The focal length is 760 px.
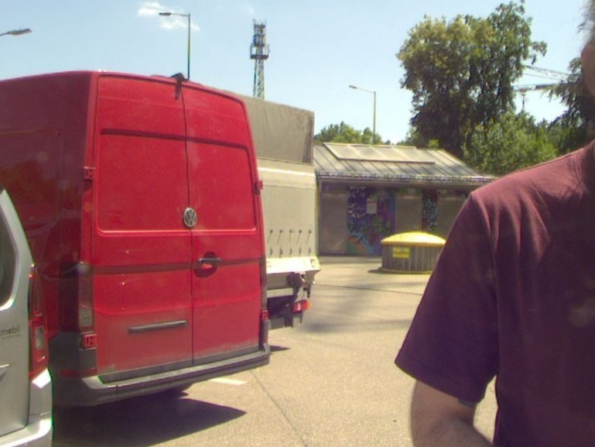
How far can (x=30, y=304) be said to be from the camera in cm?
395

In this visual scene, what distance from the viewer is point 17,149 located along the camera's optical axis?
17.4 ft

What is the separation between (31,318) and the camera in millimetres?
3977

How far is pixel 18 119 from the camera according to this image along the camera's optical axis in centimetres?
535

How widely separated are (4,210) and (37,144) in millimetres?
1418

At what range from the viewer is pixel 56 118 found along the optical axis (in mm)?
5106

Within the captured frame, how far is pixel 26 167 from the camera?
17.2 ft

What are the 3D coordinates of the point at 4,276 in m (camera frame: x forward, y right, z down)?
(3.92, -1.61, 0.26)

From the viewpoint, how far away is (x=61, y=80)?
5165 mm

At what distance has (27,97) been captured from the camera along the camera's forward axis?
5.32m

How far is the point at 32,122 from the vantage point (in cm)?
523

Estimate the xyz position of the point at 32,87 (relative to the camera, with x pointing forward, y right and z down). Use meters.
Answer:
(5.30, -1.98, -0.91)

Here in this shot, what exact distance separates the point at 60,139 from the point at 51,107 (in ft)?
0.81

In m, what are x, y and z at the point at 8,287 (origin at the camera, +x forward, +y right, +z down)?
(3.82, -1.55, 0.31)
